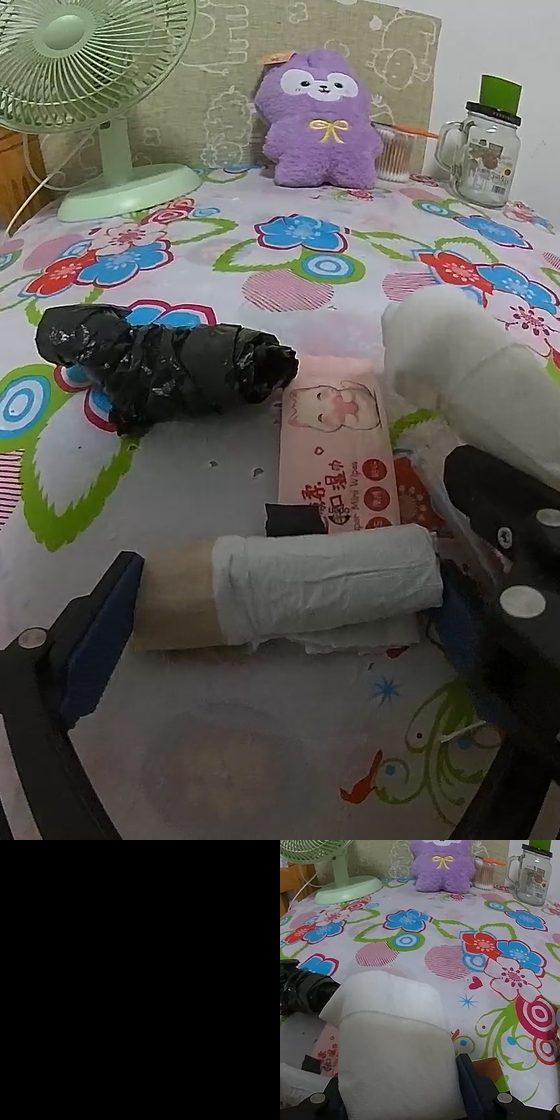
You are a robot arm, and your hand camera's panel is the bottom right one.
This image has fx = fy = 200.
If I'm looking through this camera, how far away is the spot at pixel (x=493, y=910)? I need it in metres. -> approx. 0.35 metres
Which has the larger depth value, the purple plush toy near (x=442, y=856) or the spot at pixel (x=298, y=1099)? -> the purple plush toy near (x=442, y=856)
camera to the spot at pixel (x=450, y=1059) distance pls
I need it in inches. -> approx. 4 inches
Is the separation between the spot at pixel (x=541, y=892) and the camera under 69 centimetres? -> yes
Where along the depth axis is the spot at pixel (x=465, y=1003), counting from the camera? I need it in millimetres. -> approx. 184 millimetres
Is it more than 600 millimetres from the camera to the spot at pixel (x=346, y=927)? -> no
